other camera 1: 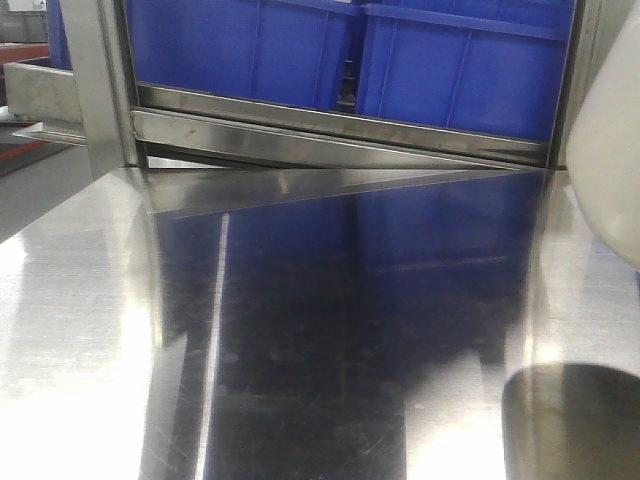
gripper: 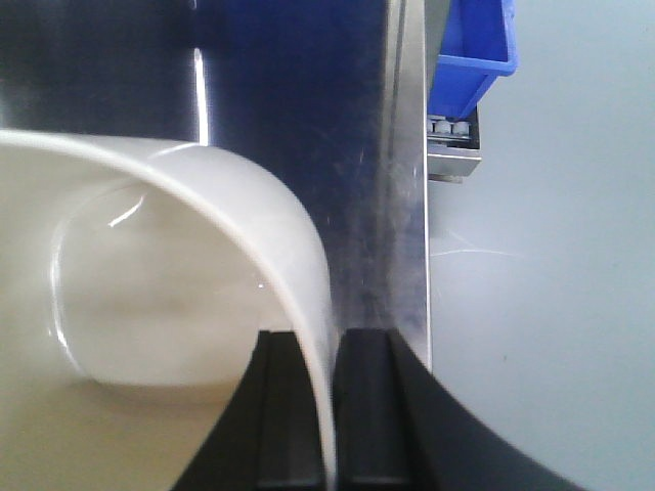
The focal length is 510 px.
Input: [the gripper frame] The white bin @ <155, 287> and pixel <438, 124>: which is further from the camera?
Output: pixel <438, 124>
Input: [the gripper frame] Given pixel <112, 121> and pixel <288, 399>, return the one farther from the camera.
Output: pixel <112, 121>
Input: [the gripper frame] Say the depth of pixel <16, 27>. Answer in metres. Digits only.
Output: 0.401
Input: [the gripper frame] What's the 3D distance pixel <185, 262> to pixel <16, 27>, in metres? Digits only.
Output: 0.346
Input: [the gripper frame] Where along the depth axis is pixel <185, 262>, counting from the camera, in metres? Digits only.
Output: 0.172
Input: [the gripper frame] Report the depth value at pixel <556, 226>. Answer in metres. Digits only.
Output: 1.156
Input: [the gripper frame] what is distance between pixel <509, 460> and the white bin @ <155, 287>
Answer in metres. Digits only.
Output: 0.133
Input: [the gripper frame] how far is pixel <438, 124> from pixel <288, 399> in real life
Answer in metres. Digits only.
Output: 0.981
